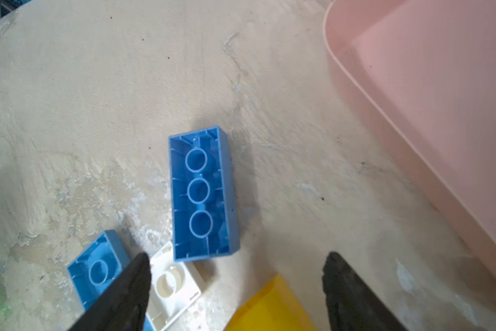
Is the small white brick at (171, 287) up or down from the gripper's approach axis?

For pointing at the small white brick at (171, 287), the required vertical shift in the end effector's frame is down.

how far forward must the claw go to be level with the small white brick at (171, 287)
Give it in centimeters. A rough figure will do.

Looks like 3 cm.

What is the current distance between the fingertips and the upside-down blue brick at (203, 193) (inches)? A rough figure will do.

About 2 in from the upside-down blue brick at (203, 193).

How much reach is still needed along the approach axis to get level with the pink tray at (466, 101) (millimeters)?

Close to 66 mm.

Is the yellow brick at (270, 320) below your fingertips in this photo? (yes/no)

Yes.

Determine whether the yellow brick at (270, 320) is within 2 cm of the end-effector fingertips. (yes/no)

No

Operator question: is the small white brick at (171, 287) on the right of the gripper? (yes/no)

No

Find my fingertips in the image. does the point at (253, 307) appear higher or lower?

In the image, the point at (253, 307) appears lower than the fingertips.

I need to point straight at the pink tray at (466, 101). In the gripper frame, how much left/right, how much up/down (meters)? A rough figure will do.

The sideways and vertical offset from the gripper's axis to the pink tray at (466, 101) is 0.13 m right and 0.04 m up.

